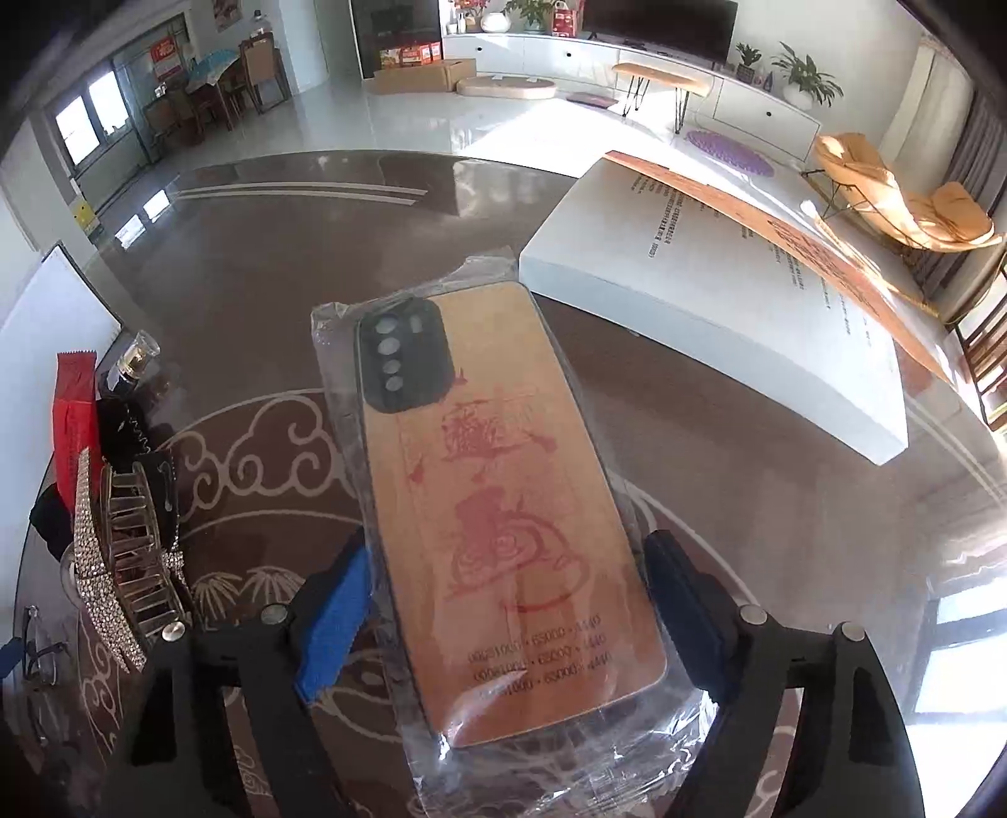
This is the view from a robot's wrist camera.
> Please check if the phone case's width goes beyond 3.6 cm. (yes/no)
yes
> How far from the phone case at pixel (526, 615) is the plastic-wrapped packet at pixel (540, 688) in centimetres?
~2.2 cm
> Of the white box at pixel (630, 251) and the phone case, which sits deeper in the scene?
That would be the white box.
